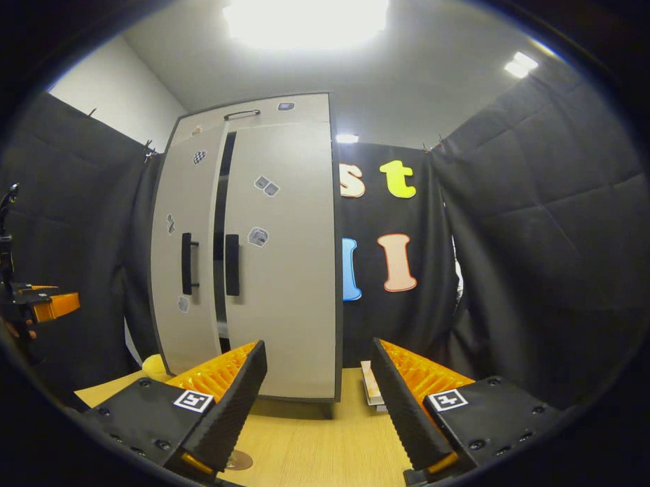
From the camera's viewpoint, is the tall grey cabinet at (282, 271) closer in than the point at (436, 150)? yes
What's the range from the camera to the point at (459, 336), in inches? 34.6 in
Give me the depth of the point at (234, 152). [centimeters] 47.9 cm
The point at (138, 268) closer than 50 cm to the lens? no
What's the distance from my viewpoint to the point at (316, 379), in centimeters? 42.8 cm
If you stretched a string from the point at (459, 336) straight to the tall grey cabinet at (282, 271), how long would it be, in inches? 39.2 in
